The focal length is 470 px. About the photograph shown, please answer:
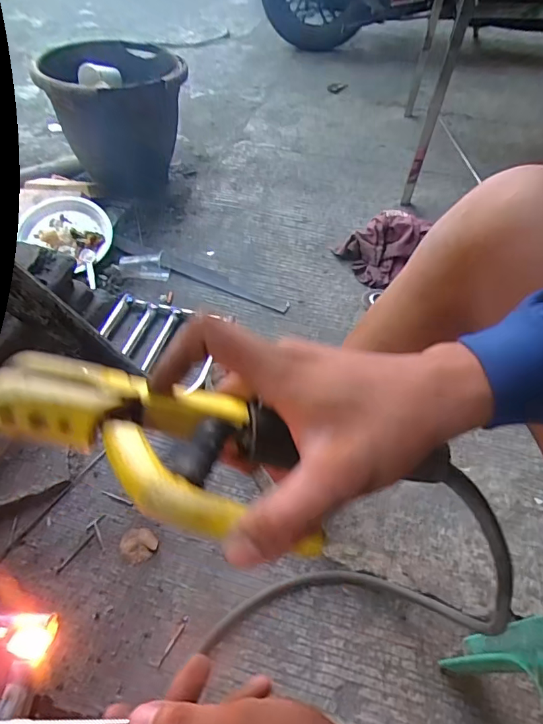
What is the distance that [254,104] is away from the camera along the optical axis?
1697mm

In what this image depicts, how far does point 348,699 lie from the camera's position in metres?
0.573

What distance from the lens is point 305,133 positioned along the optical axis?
158.0cm

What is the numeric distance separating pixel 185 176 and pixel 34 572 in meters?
1.112

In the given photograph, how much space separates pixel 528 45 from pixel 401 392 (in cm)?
268.3

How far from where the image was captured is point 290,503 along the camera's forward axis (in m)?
0.193

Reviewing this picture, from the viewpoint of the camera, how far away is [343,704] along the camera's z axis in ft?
1.868

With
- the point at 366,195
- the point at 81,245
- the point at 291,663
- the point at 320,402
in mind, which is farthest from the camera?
the point at 366,195

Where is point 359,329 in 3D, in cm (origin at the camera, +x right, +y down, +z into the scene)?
(9.6, -3.5, 51.5)

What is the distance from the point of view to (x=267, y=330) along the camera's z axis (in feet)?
3.212

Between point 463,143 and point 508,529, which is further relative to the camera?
point 463,143

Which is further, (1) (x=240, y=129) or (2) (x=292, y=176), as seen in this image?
(1) (x=240, y=129)

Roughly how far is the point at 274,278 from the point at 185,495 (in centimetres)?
91.8

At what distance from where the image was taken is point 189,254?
1.120m

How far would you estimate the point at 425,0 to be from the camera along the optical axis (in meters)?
1.908

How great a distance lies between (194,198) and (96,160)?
263mm

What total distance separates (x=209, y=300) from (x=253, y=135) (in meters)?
0.802

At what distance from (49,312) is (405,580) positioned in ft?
1.894

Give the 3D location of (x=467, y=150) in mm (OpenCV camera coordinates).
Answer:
(640, -690, 1545)

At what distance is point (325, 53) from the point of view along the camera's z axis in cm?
215.7

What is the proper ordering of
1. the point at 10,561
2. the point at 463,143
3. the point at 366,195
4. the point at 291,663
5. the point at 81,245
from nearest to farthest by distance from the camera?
the point at 291,663
the point at 10,561
the point at 81,245
the point at 366,195
the point at 463,143

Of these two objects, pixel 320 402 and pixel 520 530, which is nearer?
pixel 320 402

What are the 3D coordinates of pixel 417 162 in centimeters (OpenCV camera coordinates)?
(43.2, -58.9, 139.7)
